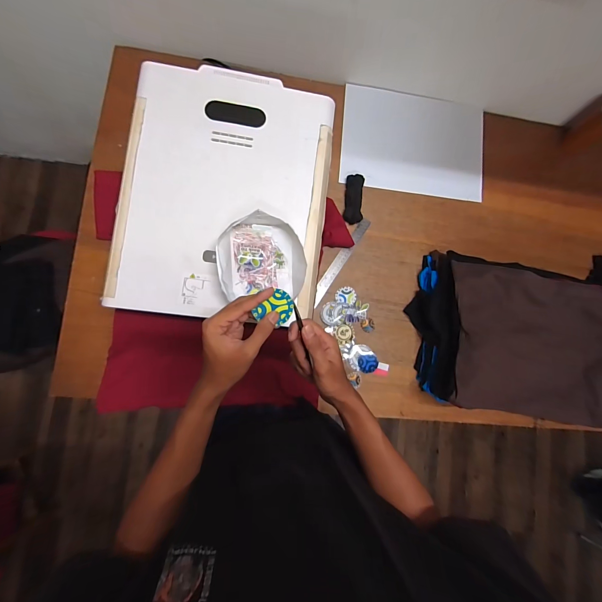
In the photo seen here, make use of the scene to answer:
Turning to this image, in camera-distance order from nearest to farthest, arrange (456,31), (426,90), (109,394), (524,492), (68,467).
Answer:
1. (109,394)
2. (456,31)
3. (426,90)
4. (68,467)
5. (524,492)

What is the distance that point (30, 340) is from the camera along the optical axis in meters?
0.882

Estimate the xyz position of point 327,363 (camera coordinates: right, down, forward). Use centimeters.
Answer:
(3.7, 8.7, 41.6)

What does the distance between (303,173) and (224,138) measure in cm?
17.7

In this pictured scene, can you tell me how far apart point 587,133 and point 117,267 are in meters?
1.229

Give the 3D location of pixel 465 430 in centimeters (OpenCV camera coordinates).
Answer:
(89.1, 70.1, 160.1)

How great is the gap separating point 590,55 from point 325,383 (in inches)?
42.35

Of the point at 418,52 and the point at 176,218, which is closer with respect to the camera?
the point at 176,218

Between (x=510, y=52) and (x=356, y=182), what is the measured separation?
541 millimetres

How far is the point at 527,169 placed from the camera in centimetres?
93.8

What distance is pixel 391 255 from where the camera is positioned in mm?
810

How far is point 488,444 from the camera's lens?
1.611 meters

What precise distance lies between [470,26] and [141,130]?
886 mm

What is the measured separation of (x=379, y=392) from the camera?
0.775 metres

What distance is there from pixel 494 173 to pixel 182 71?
3.073ft

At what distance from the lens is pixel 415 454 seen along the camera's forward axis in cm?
154.8

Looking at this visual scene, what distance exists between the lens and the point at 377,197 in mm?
818

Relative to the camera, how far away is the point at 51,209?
5.109 ft

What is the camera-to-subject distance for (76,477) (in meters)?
1.375

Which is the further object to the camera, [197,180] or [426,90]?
[426,90]

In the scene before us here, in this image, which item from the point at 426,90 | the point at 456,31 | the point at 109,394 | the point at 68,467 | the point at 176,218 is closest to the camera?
the point at 176,218

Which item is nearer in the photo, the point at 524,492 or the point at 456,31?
the point at 456,31

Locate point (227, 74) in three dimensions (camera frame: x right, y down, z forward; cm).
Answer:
(-15.3, -47.5, 63.5)
